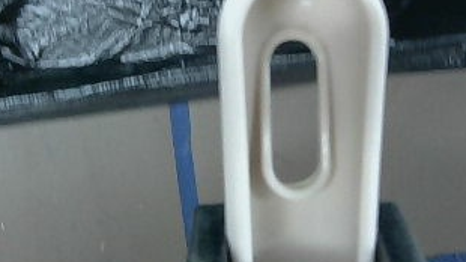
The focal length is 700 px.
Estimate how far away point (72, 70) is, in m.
0.372
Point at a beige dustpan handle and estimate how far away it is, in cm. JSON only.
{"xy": [301, 238], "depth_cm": 15.2}
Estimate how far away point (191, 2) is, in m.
0.373
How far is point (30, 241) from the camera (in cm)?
39.6
